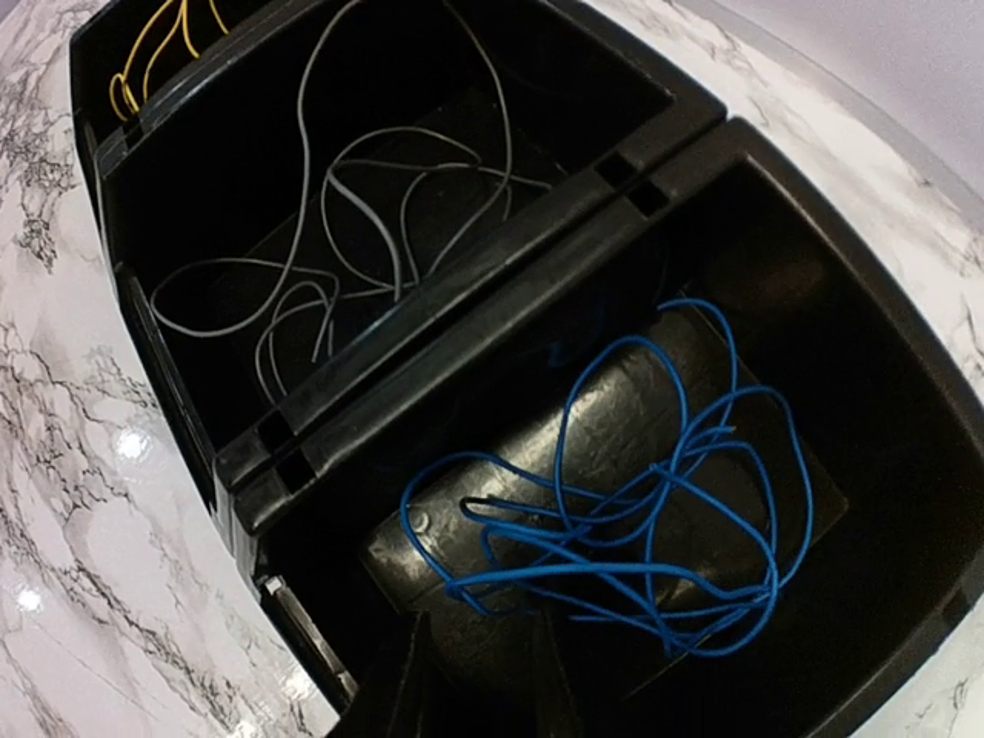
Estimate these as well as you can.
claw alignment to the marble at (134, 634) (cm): left: 15.2; down: 9.6
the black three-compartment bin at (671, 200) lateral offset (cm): right: 3.8
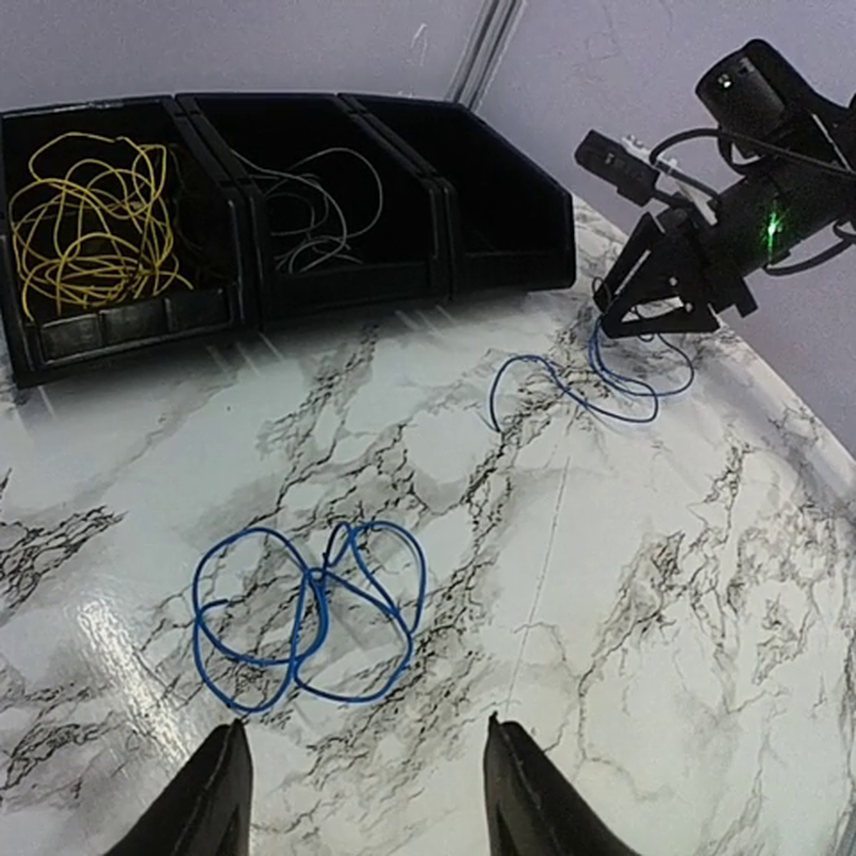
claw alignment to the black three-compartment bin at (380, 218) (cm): right: 0.9; up: 6.3
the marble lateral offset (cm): right: 16.7
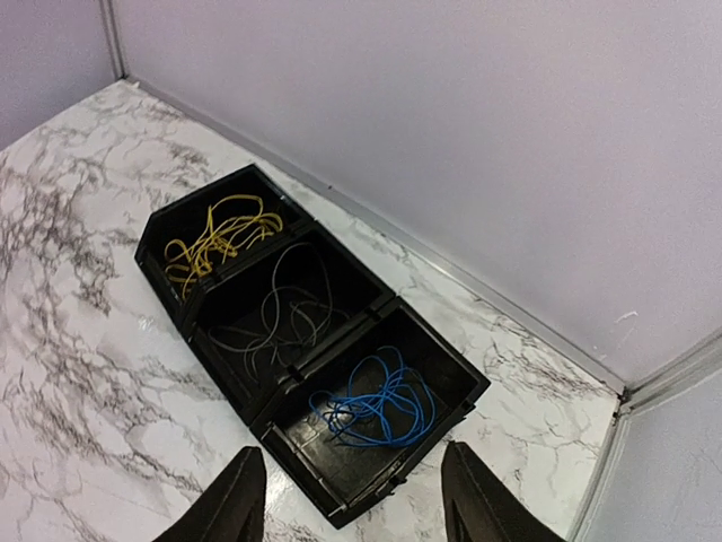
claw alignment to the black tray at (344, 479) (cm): left: 0.7; down: 23.3
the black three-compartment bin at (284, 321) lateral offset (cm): left: 7.2
